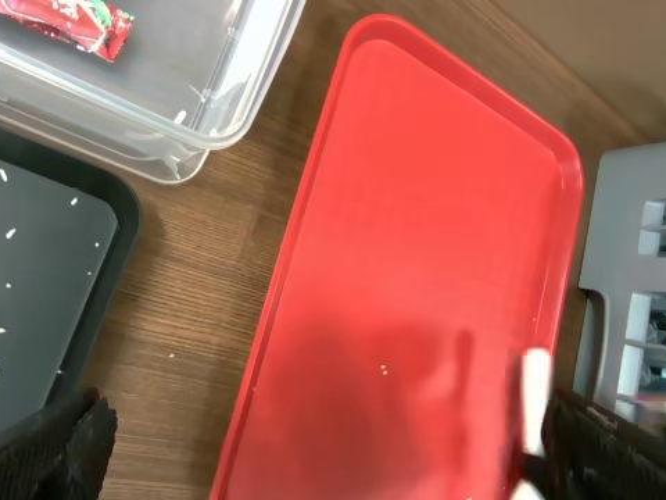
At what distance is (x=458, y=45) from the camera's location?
411 millimetres

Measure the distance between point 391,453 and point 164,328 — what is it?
8.03 inches

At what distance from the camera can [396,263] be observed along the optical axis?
0.365m

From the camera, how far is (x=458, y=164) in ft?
1.316

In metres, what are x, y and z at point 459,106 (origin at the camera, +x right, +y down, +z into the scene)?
(0.114, -0.129, 0.405)

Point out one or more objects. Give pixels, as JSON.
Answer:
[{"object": "red wrapper", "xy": [65, 18]}]

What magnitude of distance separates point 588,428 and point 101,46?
287mm

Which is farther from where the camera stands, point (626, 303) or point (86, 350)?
point (626, 303)

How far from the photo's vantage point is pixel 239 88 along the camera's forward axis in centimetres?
23.4

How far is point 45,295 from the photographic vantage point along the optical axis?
0.820 ft

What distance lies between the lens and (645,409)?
39.4 centimetres

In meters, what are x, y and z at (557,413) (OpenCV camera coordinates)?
(0.045, 0.033, 0.090)

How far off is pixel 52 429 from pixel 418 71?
378 mm

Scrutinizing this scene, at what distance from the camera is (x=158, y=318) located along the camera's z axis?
27.9cm

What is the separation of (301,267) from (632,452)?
268 millimetres

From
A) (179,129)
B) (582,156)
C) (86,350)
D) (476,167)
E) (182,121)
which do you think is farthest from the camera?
(582,156)

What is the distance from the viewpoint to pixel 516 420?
1.396ft

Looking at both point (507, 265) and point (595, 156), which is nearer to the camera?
point (507, 265)
